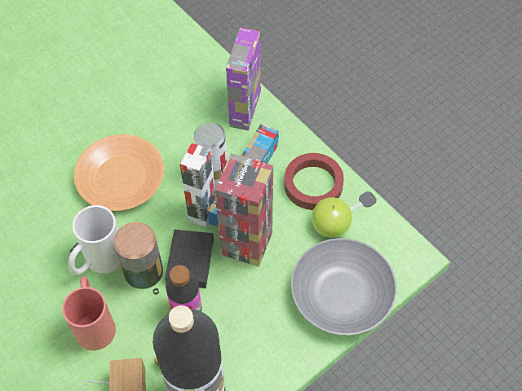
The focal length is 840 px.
Measured from the camera, the box located at (192, 253) is 141 cm away.
The depth of pixel (185, 60) minus the depth of the can located at (139, 255) comes out to 35 cm.
The camera's distance to pixel (332, 204) comes out to 141 cm.
The actual distance between pixel (185, 60) and the can located at (139, 255) is close to 50 cm.
Seen from the camera, the bottle located at (183, 288) lies at a depth of 128 cm.
Looking through the camera, the bowl located at (343, 286) is about 140 cm away.
